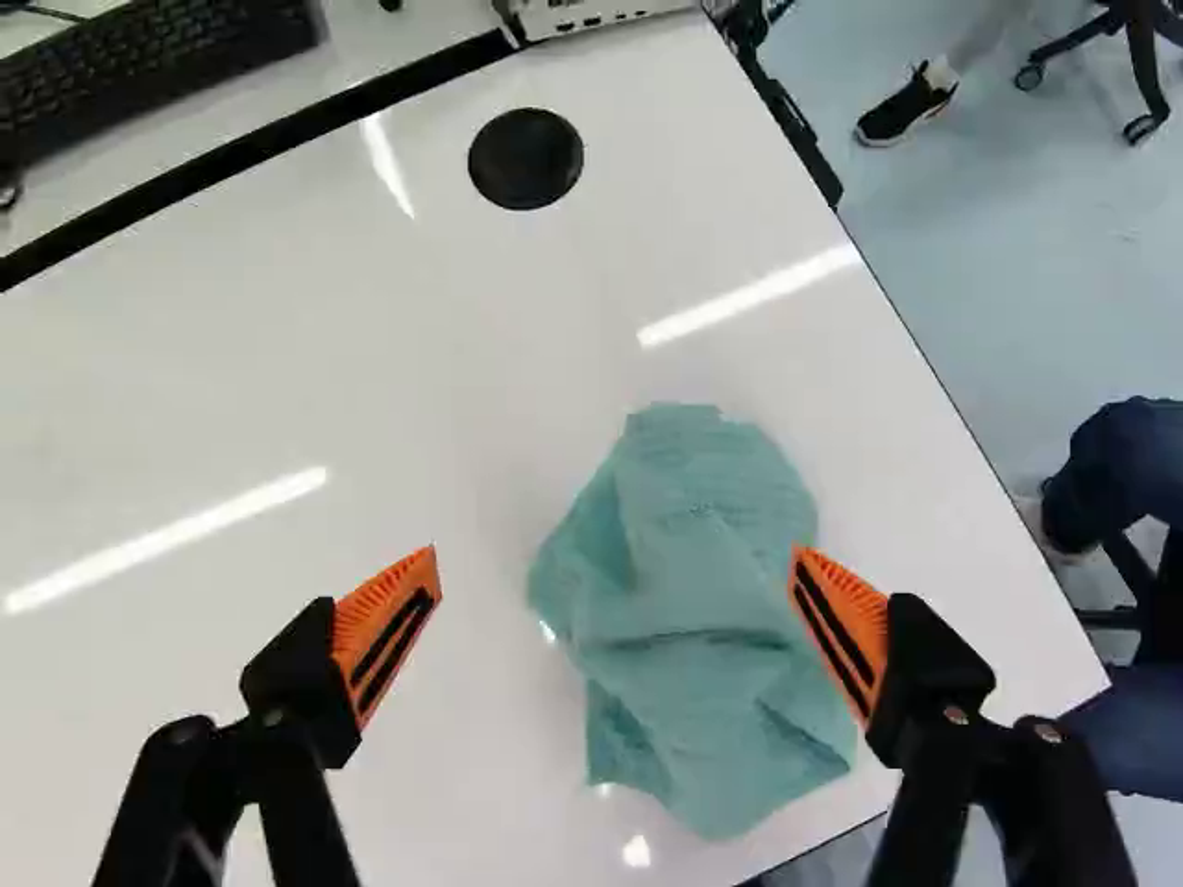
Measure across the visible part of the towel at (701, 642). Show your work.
Physical size ~ 23.5 cm
Endpoints: (626, 417), (761, 821)
Size in the image = sqrt((761 - 626)**2 + (821 - 417)**2) = 426 px
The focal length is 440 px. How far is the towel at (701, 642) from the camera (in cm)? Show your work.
Distance = focal length * physical size / size in the image = 440 * 23.5 / 426 = 24.3 cm
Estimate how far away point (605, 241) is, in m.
0.33
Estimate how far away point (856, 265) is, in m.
0.32
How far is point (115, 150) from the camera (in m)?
0.35
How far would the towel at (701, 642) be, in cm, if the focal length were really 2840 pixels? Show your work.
Distance = focal length * physical size / size in the image = 2840 * 23.5 / 426 = 156.7 cm
